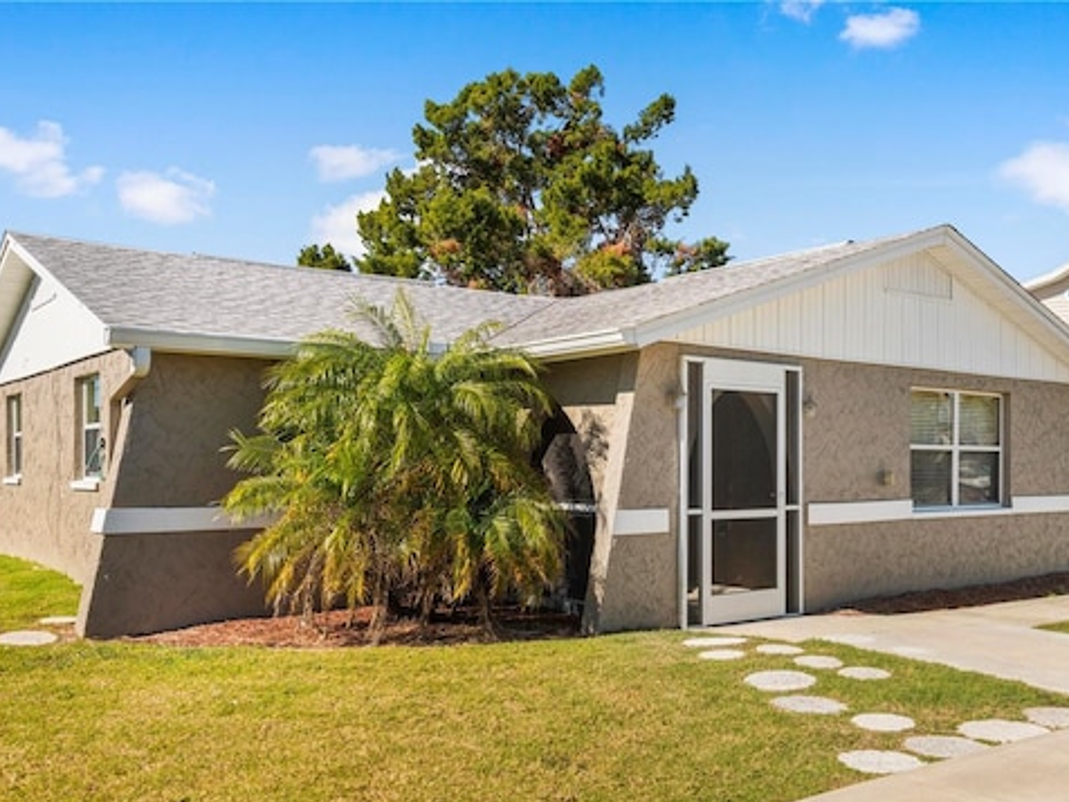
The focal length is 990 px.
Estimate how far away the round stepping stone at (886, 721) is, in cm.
584.8
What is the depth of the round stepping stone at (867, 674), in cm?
705.9
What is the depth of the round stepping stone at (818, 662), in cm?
744.1
